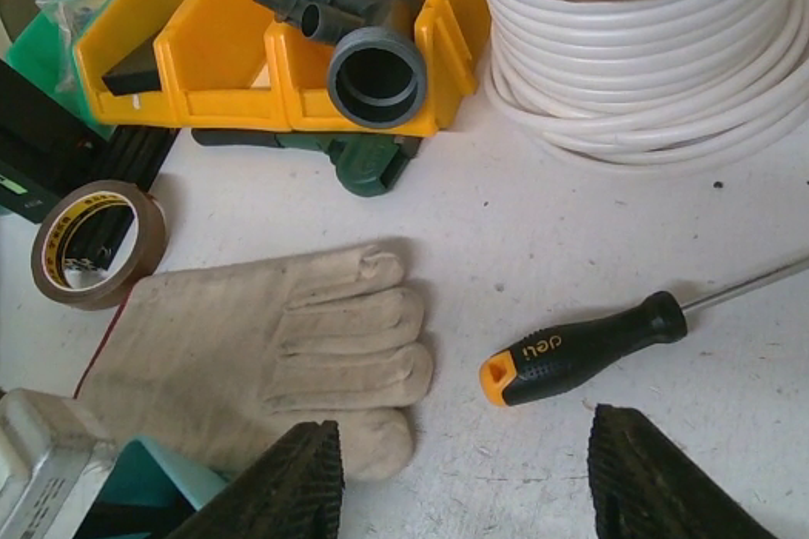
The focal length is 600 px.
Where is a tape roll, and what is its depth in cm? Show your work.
Pixel: (108, 193)
Opposite edges: (47, 296), (147, 196)
Size in the image = √((147 − 47)² + (296 − 196)²) = 141 px
Real size ≈ 10.0 cm
Distance from the camera = focal length × real size / size in the image = 600 × 10.0 / 141 = 42.6 cm
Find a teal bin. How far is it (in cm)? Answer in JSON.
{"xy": [33, 54], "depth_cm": 58.1}
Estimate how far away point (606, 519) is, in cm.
8.6
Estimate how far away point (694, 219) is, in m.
0.31
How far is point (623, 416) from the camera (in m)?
0.08
